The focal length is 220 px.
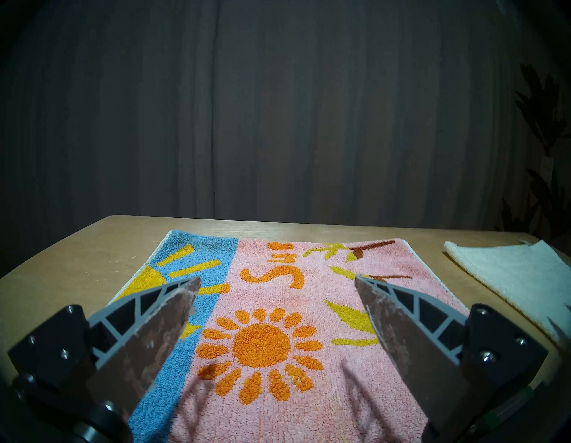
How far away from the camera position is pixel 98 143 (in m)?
0.891

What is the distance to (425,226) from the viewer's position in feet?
3.444

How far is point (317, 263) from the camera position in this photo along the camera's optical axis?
0.293 metres

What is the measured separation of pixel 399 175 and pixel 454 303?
89.8cm

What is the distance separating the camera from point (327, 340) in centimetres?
17.0

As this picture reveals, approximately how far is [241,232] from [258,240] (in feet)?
0.281

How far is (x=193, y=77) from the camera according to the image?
84.4cm

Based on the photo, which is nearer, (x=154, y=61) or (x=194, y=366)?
(x=194, y=366)

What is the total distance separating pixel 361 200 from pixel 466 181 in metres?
0.570

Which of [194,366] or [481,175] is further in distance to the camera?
[481,175]

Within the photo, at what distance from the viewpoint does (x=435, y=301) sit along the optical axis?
0.233 feet

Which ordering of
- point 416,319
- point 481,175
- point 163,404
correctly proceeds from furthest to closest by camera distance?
point 481,175 > point 163,404 > point 416,319

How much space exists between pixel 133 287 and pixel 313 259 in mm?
221

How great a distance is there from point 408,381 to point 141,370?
90 mm

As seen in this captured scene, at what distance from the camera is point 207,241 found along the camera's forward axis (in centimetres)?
32.4

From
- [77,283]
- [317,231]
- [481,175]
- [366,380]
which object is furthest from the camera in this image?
[481,175]

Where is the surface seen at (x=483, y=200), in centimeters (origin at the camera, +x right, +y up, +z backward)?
(108.7, 10.4, -100.4)

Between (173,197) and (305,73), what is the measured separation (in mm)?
798

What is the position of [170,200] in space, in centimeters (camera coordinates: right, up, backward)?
(-52.2, 9.2, -98.3)

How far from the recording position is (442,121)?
89.7 cm

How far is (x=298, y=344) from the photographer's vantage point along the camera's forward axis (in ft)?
0.537

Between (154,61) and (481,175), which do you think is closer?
(154,61)

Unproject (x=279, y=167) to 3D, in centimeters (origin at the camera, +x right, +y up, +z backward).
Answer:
(-1.2, 23.8, -97.2)
